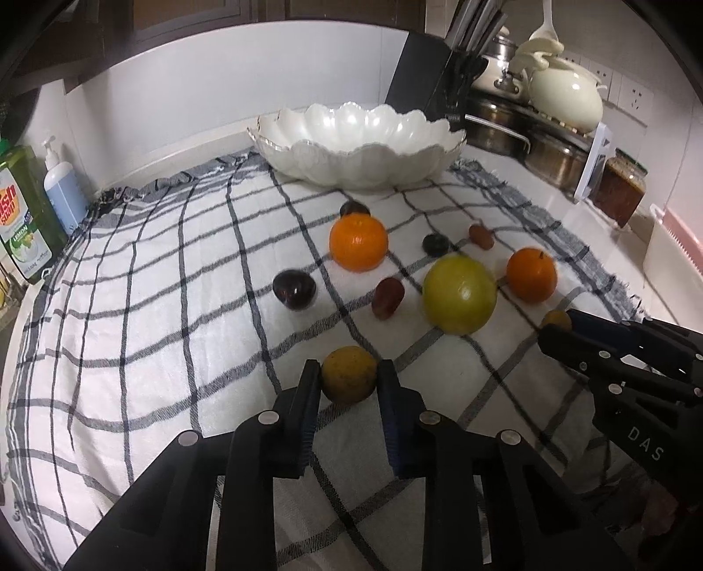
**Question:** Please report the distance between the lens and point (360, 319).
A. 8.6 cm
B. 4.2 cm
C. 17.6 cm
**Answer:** C.

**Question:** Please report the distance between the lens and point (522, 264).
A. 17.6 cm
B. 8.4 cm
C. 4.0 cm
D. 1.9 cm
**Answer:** A.

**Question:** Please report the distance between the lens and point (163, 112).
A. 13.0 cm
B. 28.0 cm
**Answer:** B.

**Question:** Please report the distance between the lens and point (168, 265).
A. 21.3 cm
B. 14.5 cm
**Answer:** A.

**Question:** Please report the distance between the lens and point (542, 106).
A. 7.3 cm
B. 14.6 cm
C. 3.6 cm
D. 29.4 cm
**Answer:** D.

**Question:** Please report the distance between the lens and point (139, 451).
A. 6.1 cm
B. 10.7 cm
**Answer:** B.

